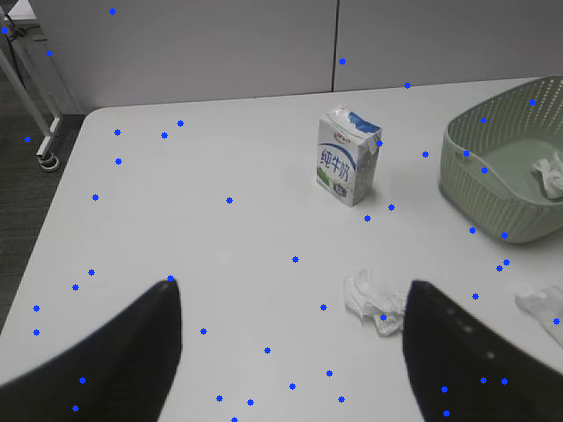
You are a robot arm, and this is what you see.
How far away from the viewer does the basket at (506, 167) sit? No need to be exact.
55 centimeters
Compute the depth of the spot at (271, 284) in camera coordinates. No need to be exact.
45 centimeters
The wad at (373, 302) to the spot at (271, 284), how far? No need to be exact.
11 centimeters
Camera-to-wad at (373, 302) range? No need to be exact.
40 centimeters
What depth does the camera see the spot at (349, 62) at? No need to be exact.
65 centimeters
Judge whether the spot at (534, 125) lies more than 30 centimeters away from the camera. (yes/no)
Yes
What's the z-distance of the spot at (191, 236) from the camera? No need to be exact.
50 centimeters
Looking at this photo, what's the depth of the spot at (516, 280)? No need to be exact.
44 centimeters
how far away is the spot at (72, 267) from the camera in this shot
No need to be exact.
48 centimeters
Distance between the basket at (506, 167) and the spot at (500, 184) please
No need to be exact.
16 centimeters
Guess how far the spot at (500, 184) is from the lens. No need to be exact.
41 centimeters
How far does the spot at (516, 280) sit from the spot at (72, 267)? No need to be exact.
47 centimeters
